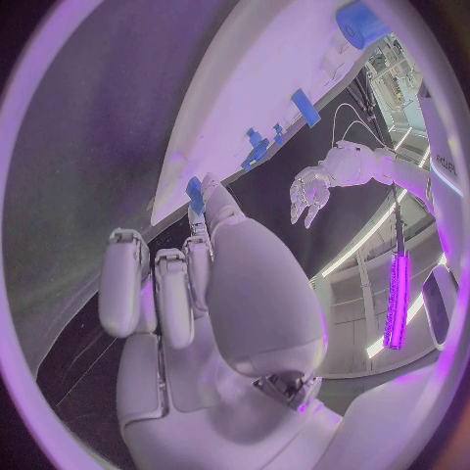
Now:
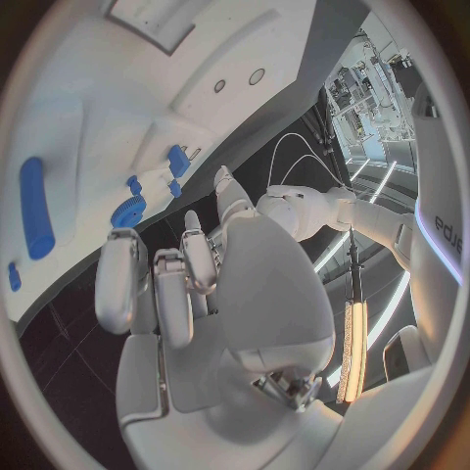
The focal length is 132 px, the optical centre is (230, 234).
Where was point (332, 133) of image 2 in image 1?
[373, 101]
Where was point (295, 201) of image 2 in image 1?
[354, 153]
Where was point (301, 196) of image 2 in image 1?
[358, 149]
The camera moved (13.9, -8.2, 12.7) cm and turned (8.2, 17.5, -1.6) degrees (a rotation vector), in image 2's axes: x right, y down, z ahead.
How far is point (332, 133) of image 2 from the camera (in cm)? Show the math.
In image 1: (373, 101)
Lens distortion: too large to triangulate
Estimated depth ≈ 46.1 cm
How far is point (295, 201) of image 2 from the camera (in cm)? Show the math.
In image 1: (354, 153)
Lens distortion: too large to triangulate
Estimated depth ≈ 24.7 cm
